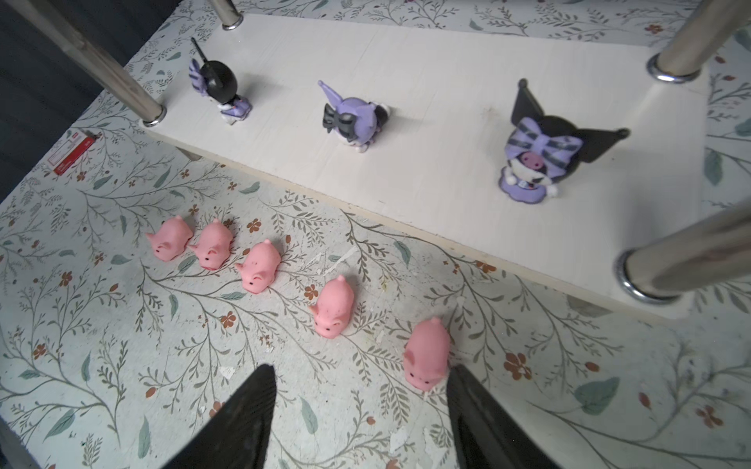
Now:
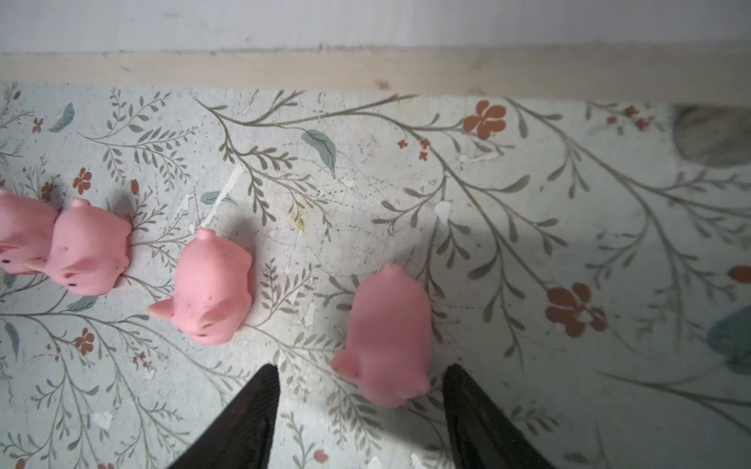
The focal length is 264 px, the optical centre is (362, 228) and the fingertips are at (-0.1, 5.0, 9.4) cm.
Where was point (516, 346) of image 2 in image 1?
[487, 378]
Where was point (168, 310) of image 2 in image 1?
[315, 311]
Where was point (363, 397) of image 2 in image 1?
[404, 389]
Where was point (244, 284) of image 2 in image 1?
[350, 310]
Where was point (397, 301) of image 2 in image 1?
[436, 335]
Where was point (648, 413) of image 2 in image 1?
[546, 426]
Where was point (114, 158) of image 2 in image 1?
[278, 219]
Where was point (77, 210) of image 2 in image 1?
[267, 244]
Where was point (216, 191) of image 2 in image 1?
[338, 256]
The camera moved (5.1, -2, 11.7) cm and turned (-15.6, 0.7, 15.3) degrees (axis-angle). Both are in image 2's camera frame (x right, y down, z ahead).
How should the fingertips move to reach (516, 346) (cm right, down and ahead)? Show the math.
Same point in image 1: (487, 378)
Lens distortion: small, but non-square pixels can throw off triangulation
Depth by eye ≈ 9.9 cm
Right of the camera ≈ 5.9 cm
Down from the camera ≈ 4.2 cm
Offset = (right, down, depth) - fingertips = (5.9, 4.2, 9.9) - (-0.1, 5.0, 9.4) = (6.0, -0.8, 0.5) cm
Between the fingers? no
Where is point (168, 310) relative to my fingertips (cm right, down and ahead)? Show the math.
Same point in image 1: (315, 311)
Lens distortion: small
Corrected for the turn = (315, 311) rotated by (15.6, -0.7, -15.3) degrees = (327, 247)
Parallax in x = 327 - 168 = 159 px
Pixels from centre = 327 - 362 = -35 px
Depth = (focal length × move right - pixels from centre × move ahead) / parallax = (264 × 5.1 - (-35) × 11.7) / 159 = (1346.4 - (-409.5)) / 159 = 1755.9 / 159 = 11.0 cm
Right of the camera ≈ -8.0 cm
Down from the camera ≈ 3.3 cm
Offset = (right, down, depth) - fingertips = (-8.0, 3.3, 11.0) - (-0.1, 5.0, 9.4) = (-7.9, -1.7, 1.6) cm
Between the fingers? no
